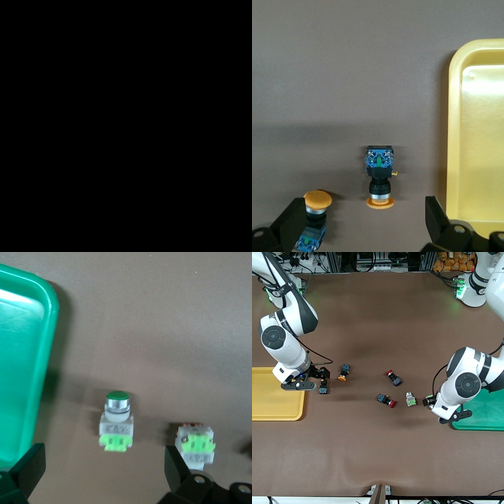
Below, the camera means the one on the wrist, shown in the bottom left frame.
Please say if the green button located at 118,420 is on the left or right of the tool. It's right for the green button located at 118,420.
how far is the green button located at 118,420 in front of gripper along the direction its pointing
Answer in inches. 2.3 inches from the fingertips.
